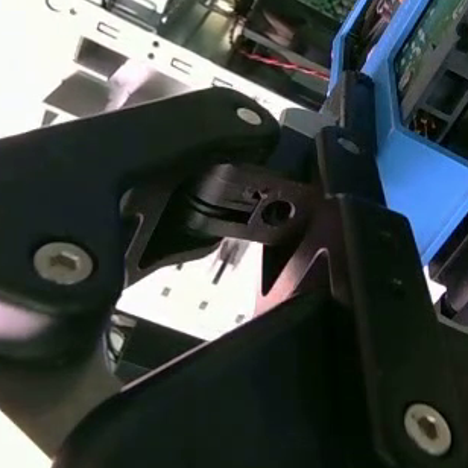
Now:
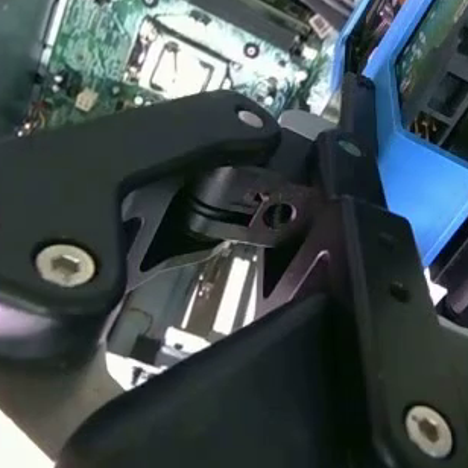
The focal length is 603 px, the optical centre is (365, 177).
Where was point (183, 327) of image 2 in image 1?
hidden
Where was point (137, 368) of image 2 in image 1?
hidden
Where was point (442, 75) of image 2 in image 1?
moved
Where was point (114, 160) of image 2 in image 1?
on the gripper
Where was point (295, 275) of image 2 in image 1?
on the gripper
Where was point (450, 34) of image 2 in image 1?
moved
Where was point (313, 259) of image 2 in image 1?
on the gripper
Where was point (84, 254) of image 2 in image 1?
on the gripper
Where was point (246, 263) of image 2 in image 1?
hidden
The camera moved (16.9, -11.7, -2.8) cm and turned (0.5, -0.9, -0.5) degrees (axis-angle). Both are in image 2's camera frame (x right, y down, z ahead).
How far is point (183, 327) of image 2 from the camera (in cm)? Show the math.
In image 1: hidden, so can't triangulate
Estimated depth ~ 41.2 cm
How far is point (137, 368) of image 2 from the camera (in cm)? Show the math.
In image 1: hidden, so can't triangulate
Estimated depth ~ 35.9 cm
